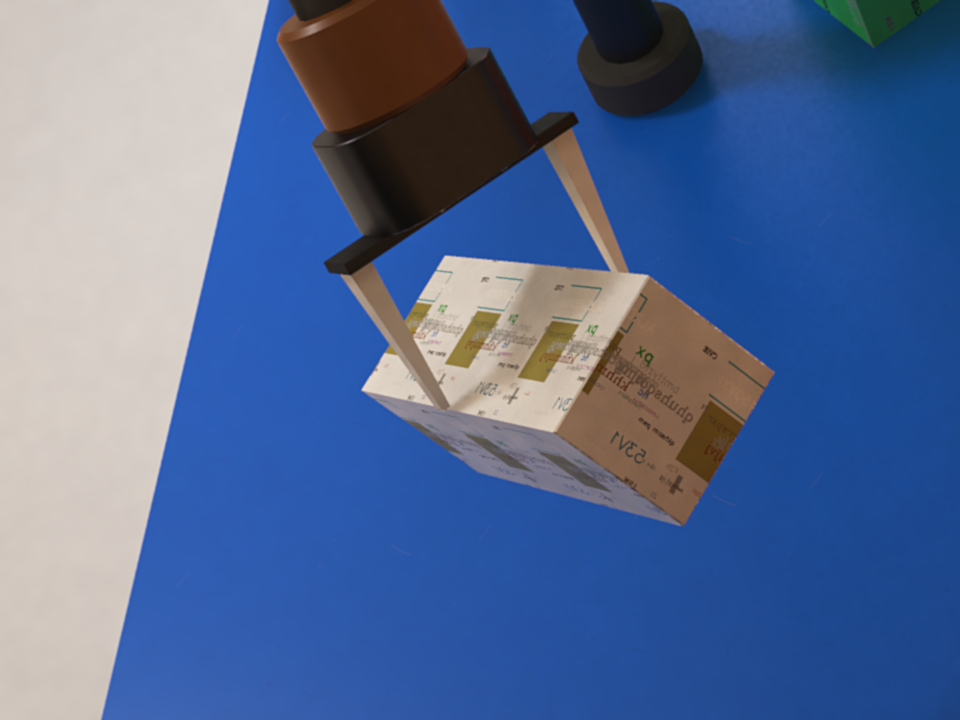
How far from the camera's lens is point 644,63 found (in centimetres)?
170.1

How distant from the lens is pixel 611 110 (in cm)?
172.7

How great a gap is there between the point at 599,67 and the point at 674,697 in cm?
47.1

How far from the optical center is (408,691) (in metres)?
1.49

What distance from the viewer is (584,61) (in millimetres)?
1725

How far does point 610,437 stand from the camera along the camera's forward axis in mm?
1109

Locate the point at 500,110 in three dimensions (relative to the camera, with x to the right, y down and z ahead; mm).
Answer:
(9, -108, 1158)

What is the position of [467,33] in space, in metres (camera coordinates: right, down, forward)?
(-0.009, -0.225, 1.847)

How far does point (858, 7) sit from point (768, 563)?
15.49 inches

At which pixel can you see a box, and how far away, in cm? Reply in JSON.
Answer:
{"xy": [575, 383], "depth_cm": 110.7}

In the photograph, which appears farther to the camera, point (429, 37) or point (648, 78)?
point (648, 78)

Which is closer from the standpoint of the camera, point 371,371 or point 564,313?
point 564,313

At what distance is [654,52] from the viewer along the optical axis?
1704 mm

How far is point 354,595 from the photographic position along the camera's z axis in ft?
5.09

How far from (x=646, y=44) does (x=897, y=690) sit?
0.51 meters

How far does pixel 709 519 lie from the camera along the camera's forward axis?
4.878 feet

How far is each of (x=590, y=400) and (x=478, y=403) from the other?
8.1cm

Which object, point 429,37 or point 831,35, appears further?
point 831,35
